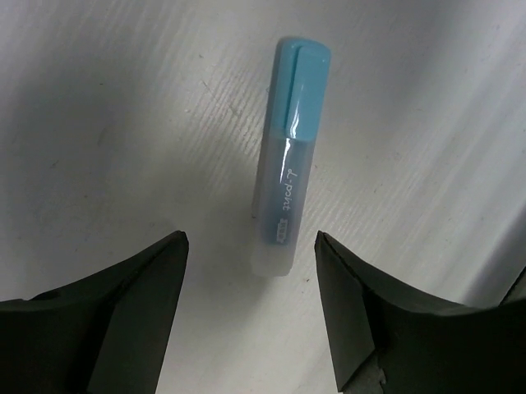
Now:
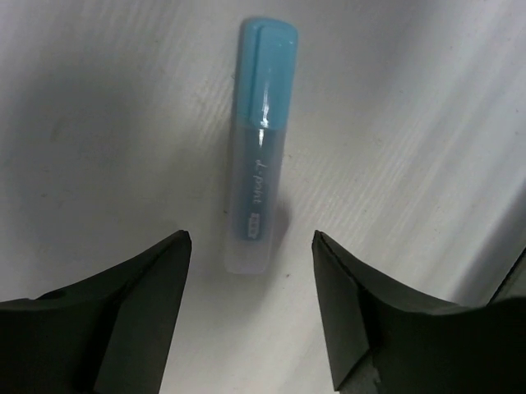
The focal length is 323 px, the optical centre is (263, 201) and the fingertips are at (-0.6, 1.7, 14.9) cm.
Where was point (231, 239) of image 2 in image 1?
[259, 243]
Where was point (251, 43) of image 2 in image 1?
[289, 62]
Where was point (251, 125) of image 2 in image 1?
[285, 137]
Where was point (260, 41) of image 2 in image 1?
[298, 60]
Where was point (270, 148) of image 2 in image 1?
[301, 158]
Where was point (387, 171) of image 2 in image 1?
[404, 183]
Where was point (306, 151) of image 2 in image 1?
[331, 162]
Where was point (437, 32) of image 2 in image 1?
[454, 56]
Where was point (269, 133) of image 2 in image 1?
[301, 144]
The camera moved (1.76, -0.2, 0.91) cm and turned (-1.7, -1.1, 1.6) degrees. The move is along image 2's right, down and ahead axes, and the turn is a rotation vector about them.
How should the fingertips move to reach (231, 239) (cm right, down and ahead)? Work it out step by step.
In image 1: (259, 243)
Lens distortion: small
With the camera's turn undone = (259, 243) rotated by (1.7, 1.1, -1.6) degrees = (266, 233)
Parallax in x = 266 - 231 = 35 px
Pixels from centre = 266 - 263 = 3 px
Depth = (focal length · move right - pixels from centre · move ahead) / parallax = (323 · 1.76 - 3 · 0.91) / 35 = (568.48 - 2.73) / 35 = 565.75 / 35 = 16.2 cm
Right of the camera = (x - centre x) · depth / focal length = (231 - 263) · 16.2 / 323 = -1.6 cm
Down from the camera = (y - centre y) · depth / focal length = (239 - 201) · 16.2 / 323 = 1.9 cm
Offset = (right, down, depth) - fingertips = (-1.6, 1.9, 16.2) - (-0.6, 1.7, 14.9) = (-1.0, 0.2, 1.3) cm
Would the fingertips close on that exact spot? maybe
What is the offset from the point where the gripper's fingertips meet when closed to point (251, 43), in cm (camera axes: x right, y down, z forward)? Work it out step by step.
In image 1: (289, 62)
Lens distortion: small
With the camera's turn undone = (289, 62) rotated by (1.7, 1.1, -1.6) degrees = (292, 49)
Parallax in x = 292 - 251 = 41 px
Pixels from centre = 292 - 263 = 29 px
Depth = (focal length · move right - pixels from centre · move ahead) / parallax = (323 · 1.76 - 29 · 0.91) / 41 = (568.48 - 26.39) / 41 = 542.09 / 41 = 13.2 cm
Right of the camera = (x - centre x) · depth / focal length = (251 - 263) · 13.2 / 323 = -0.5 cm
Down from the camera = (y - centre y) · depth / focal length = (43 - 201) · 13.2 / 323 = -6.5 cm
Offset = (right, down, depth) - fingertips = (-0.5, -6.5, 13.2) - (-0.6, 1.7, 14.9) = (0.1, -8.2, -1.7) cm
Would the fingertips close on that exact spot? no
